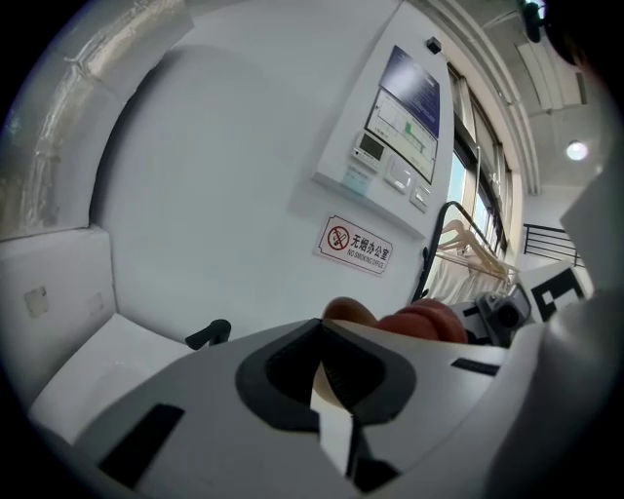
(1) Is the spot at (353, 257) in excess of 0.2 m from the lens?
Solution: yes
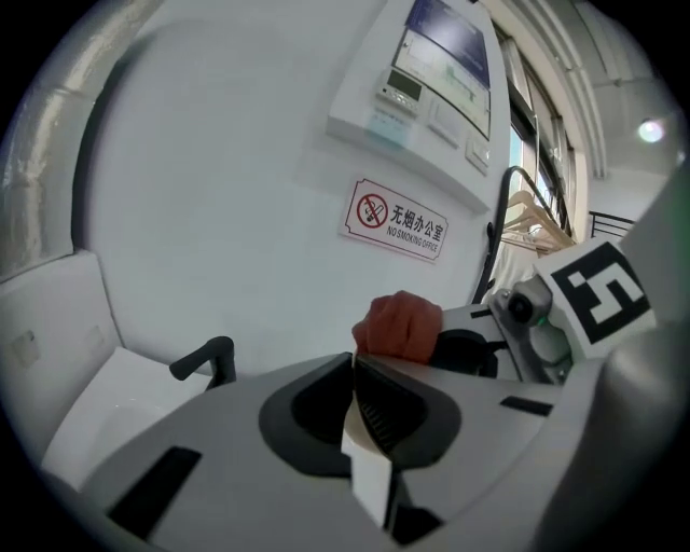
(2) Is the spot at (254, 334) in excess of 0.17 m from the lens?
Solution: yes
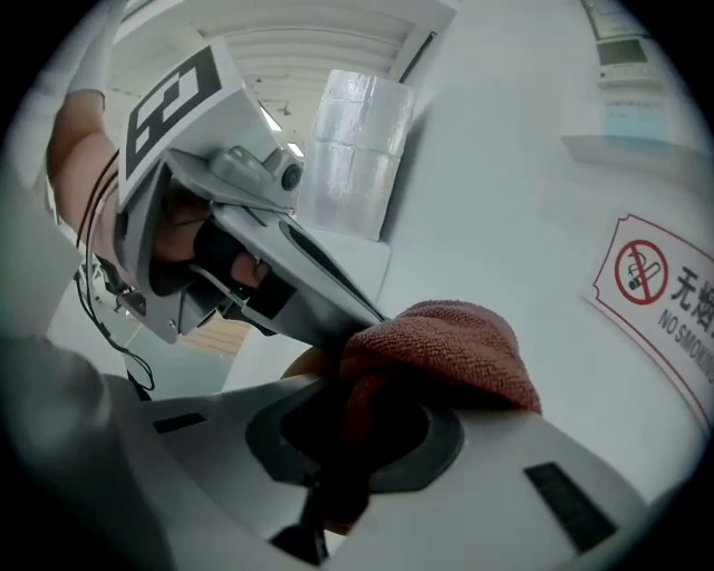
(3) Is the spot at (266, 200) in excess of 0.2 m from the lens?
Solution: no
